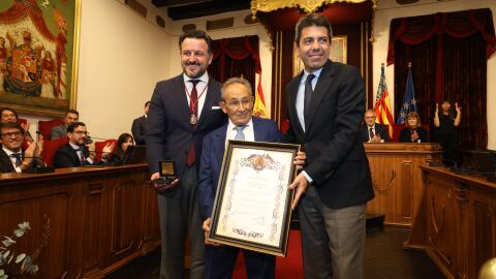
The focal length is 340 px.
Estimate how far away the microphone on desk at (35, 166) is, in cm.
235.2
